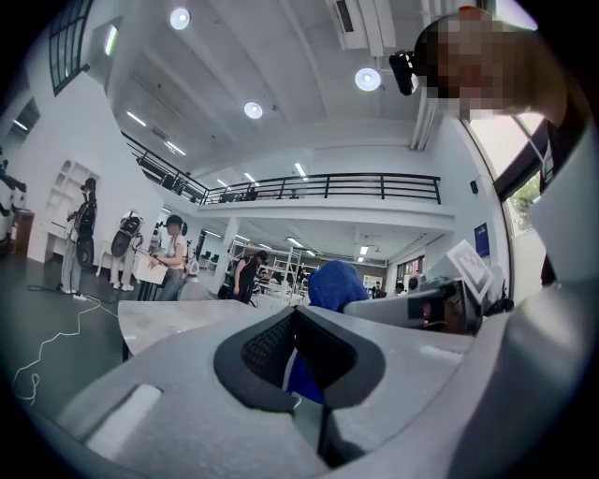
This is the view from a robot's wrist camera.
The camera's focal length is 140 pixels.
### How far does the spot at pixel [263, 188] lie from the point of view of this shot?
Around 4.46 m.

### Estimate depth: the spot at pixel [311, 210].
Around 3.18 m.

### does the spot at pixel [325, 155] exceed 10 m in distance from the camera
No.

